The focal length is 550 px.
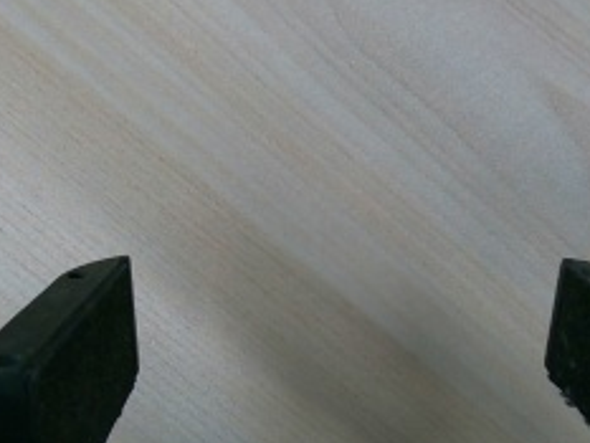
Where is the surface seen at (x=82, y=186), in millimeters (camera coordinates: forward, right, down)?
(136, -52, -9)

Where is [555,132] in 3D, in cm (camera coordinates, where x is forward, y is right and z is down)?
(13.3, 6.3, -2.1)

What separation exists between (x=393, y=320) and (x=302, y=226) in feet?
0.10

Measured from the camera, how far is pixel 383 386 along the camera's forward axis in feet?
0.43

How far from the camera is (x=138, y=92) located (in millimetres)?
136

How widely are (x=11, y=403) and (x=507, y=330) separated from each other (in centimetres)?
11.0

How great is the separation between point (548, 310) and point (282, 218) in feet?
0.22

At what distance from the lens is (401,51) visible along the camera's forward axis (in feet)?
0.44

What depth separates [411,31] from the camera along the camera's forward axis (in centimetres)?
13.4

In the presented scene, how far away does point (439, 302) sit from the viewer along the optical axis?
133 millimetres

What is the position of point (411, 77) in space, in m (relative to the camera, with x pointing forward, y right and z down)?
(0.134, 0.028, -0.034)

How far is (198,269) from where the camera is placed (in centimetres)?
13.4

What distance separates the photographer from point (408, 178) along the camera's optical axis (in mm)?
134

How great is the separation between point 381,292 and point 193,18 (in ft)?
0.26

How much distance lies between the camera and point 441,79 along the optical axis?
134 mm

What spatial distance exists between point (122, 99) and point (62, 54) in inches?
0.74

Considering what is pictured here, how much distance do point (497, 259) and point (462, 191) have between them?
1.9 cm

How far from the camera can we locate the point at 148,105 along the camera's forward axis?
0.14 metres
